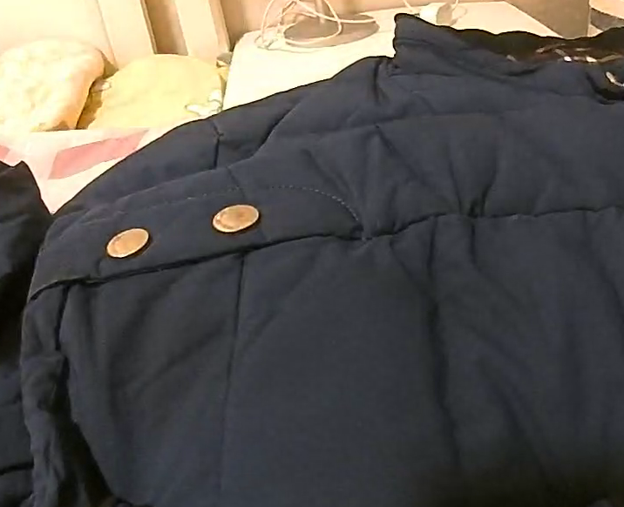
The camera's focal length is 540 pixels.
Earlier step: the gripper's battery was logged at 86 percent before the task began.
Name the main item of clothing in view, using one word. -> Jacket
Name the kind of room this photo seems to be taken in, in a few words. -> A bedroom
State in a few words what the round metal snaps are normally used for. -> Fastening fabric together
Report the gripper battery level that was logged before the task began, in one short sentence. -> The gripper's battery was logged at 86 percent.
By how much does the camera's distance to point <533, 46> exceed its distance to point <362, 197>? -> approximately 12.1 centimeters
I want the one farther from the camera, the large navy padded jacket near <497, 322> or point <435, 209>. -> point <435, 209>
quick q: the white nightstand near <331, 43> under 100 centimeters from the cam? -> yep
